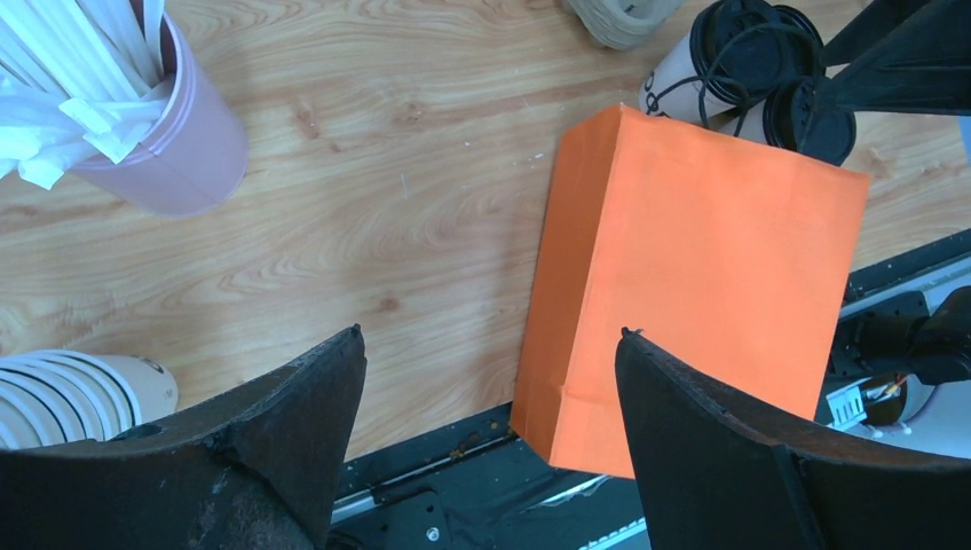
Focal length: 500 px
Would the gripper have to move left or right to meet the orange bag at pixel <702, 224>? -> Right
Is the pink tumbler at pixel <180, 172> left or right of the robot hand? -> Left
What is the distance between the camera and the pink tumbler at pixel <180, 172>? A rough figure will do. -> 303 millimetres
